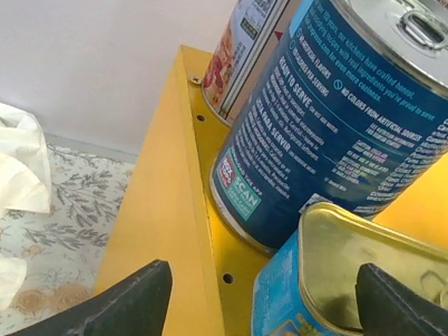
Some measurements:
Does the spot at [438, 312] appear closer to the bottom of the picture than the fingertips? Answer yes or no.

yes

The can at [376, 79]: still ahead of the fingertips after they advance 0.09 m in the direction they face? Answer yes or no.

no

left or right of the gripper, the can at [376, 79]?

right

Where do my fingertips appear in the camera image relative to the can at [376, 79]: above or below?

below

